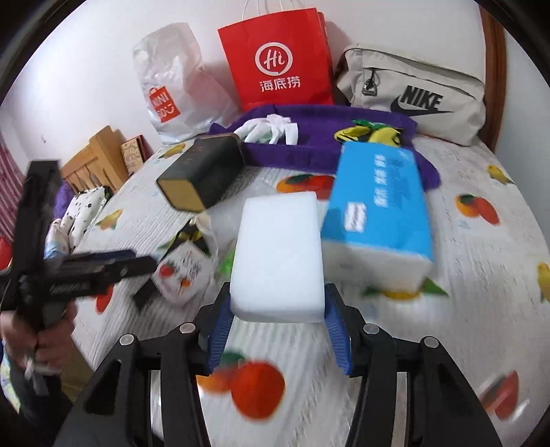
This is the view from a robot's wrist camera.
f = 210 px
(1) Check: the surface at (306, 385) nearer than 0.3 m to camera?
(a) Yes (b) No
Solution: (a) Yes
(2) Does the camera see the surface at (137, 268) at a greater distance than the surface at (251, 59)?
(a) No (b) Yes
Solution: (a) No
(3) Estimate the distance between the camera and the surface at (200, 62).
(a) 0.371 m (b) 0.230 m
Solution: (a) 0.371 m
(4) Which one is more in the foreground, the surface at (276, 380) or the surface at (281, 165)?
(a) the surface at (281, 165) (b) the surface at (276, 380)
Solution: (b) the surface at (276, 380)
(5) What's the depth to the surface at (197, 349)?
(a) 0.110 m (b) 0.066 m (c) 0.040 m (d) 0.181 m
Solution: (b) 0.066 m
